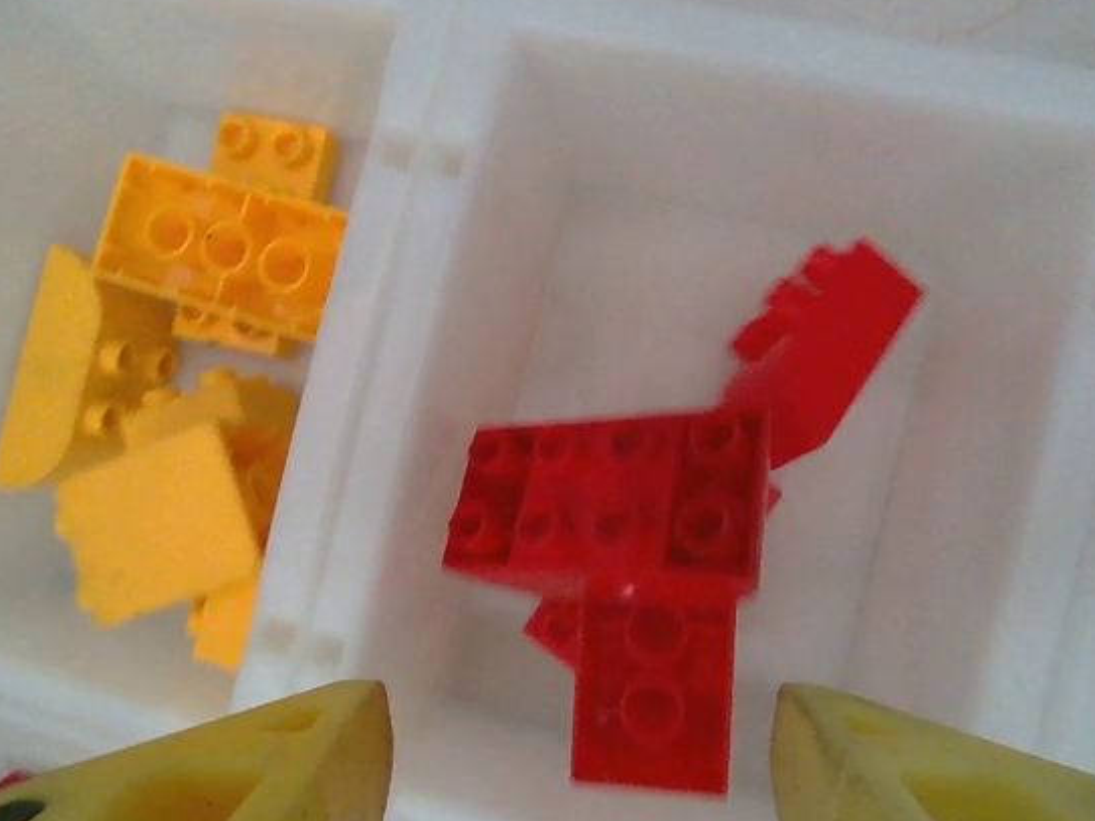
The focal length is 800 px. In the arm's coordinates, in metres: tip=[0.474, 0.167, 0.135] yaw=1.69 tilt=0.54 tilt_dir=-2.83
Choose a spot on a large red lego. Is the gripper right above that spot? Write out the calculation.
Large red lego: at (626, 507)
Where the gripper would land: (617, 626)
Offset right in the picture ≈ 0.003 m
Offset up in the picture ≈ 0.024 m
Picture right, in the arm's axes = (cos(yaw), sin(yaw)) = (cos(1.69), sin(1.69)) = (-0.119, 0.993)
Picture up, in the arm's axes = (-sin(yaw), cos(yaw)) = (-0.993, -0.119)
Move = offset right × picture right + offset up × picture up = 0.003 × (-0.119, 0.993) + 0.024 × (-0.993, -0.119) = (-0.024, 0.000) m
Goal = tip + move = (0.474, 0.167) + (-0.024, 0.000) = (0.450, 0.167) m
Length of the move = √((-0.024)² + 0.000²) = 0.024 m
Lined up (within 0.02 m)? 0.024 ≥ 0.02, so no
